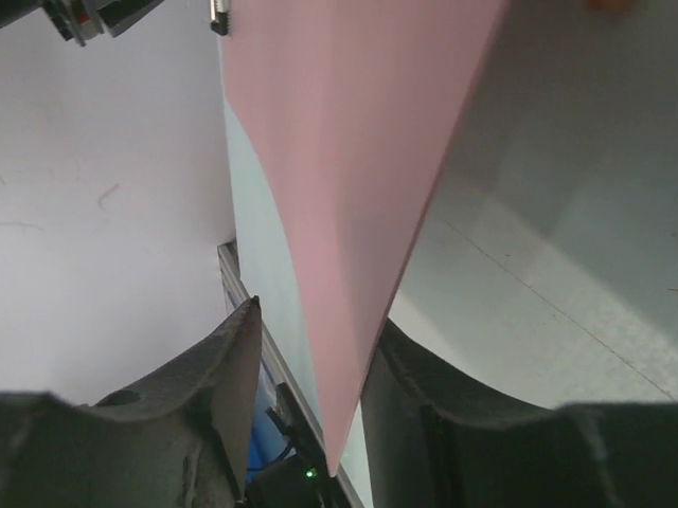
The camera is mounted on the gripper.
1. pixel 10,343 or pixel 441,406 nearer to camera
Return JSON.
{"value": "pixel 441,406"}
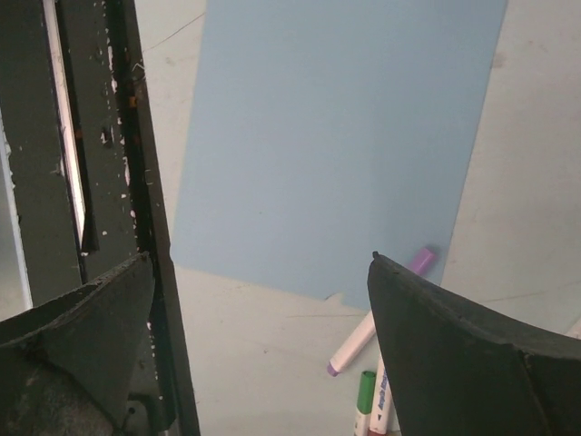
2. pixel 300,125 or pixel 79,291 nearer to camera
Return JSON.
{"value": "pixel 79,291"}
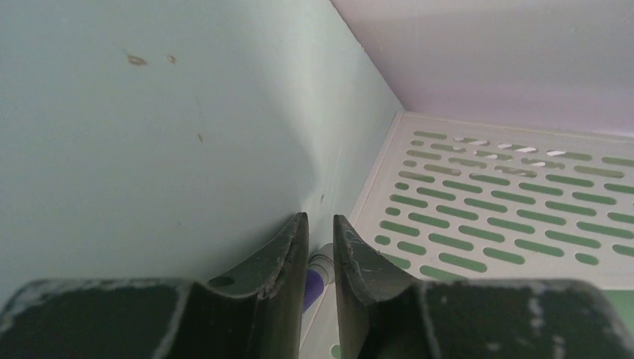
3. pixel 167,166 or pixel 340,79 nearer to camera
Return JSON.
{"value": "pixel 167,166"}
